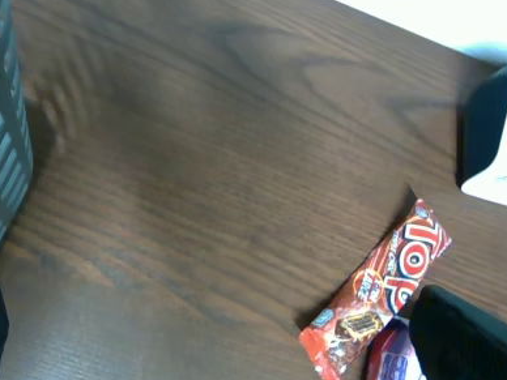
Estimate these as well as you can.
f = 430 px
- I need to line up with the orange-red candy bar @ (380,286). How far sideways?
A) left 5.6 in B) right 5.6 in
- B)
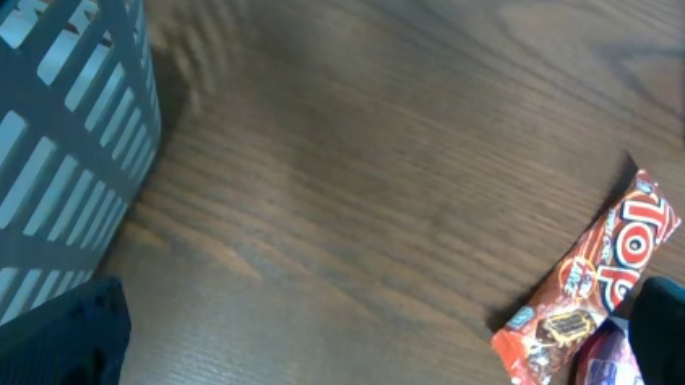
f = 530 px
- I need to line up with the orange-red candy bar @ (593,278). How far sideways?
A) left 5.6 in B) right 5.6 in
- B)
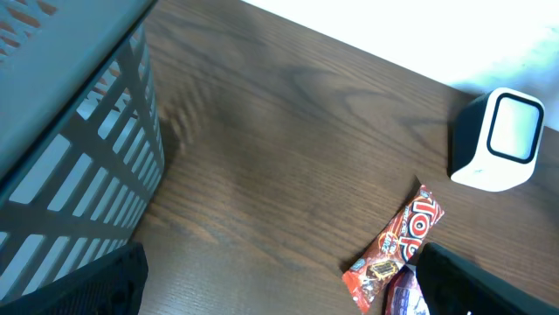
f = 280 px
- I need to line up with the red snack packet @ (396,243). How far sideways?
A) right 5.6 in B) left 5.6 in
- A)
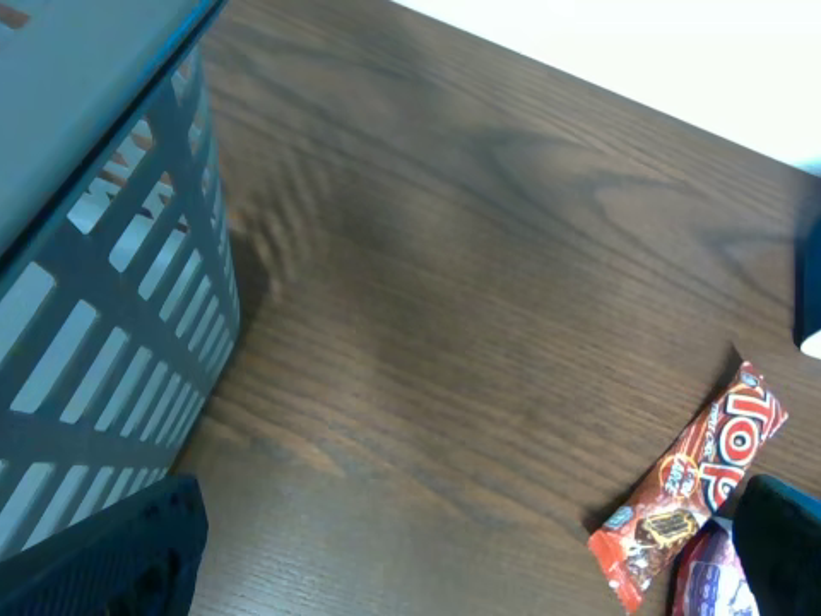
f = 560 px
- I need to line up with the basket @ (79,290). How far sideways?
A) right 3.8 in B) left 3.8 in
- B)
